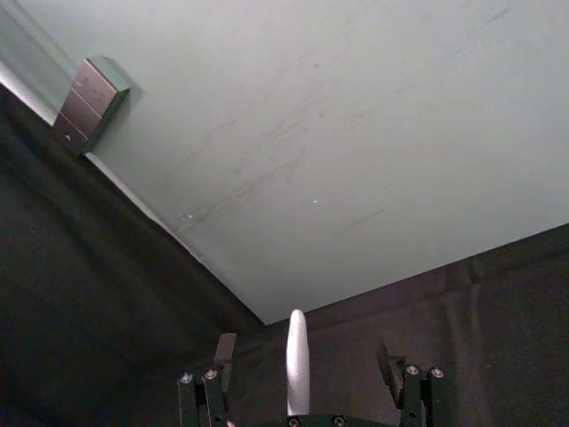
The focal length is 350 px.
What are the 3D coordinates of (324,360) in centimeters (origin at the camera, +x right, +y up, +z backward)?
(4.5, -16.4, -39.0)

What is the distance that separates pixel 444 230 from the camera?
69.7 centimetres

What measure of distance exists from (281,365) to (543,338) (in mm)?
286

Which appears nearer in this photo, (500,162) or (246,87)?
(500,162)

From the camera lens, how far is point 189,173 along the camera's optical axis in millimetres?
838

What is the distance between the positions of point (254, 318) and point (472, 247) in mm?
621

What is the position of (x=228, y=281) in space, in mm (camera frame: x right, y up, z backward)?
(-162, -196, -1014)

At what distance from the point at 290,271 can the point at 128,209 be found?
0.456 meters

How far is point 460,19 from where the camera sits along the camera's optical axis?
503 millimetres

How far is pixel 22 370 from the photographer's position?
0.775 m

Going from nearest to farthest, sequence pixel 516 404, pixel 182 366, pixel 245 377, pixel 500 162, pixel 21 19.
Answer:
pixel 516 404, pixel 245 377, pixel 500 162, pixel 182 366, pixel 21 19

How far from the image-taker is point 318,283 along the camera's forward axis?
2.944 feet

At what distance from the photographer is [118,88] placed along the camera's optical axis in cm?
73.3

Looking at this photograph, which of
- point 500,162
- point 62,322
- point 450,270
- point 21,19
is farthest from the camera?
point 62,322

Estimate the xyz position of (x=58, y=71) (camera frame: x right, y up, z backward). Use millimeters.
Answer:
(-519, 327, -796)

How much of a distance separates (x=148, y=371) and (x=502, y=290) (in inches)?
28.87

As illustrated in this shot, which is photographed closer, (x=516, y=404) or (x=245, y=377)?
(x=516, y=404)

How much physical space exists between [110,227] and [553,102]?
3.163 feet

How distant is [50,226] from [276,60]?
0.679 meters

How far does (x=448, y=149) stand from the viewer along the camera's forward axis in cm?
60.7

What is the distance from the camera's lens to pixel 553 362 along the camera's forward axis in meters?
0.236

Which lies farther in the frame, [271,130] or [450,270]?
[271,130]

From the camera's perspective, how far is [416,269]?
0.771 m
